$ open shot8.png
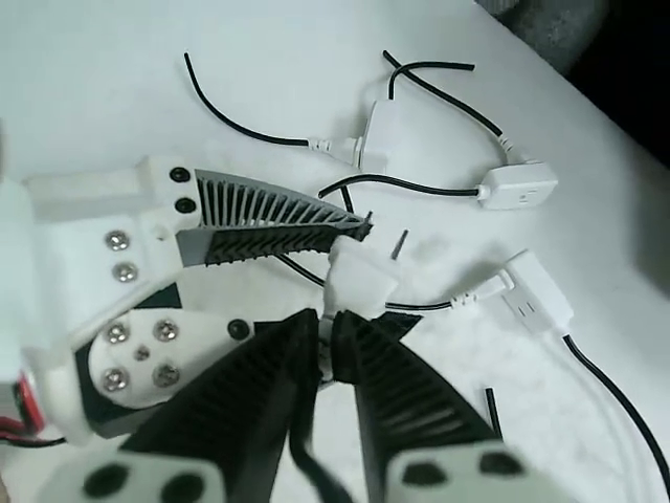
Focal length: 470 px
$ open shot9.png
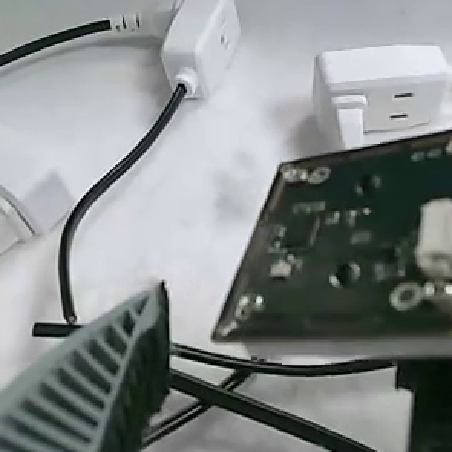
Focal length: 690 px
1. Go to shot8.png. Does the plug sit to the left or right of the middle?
right
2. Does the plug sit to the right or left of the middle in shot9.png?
right
